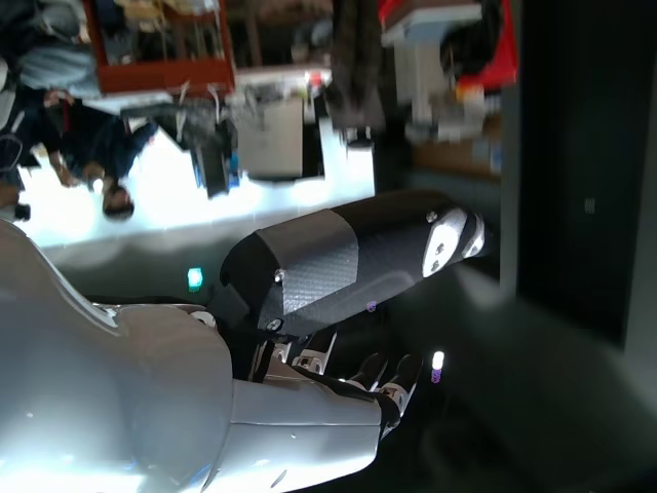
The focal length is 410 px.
Prompt: Let me know whether pixel (98,27) is farther from the camera than 1.9 m.
Response: no

Prompt: In three-dimensional space, how far apart are pixel (338,105) and pixel (293,129)?
Response: 0.82 m

Prompt: Is pixel (304,99) located more distant from the camera compared to pixel (338,105)?
Response: no

Prompt: What's the distance from my viewpoint to pixel (205,162)?
Response: 2.03 m

Prompt: What's the spatial distance between pixel (205,162) and pixel (98,27)?
Response: 0.80 m

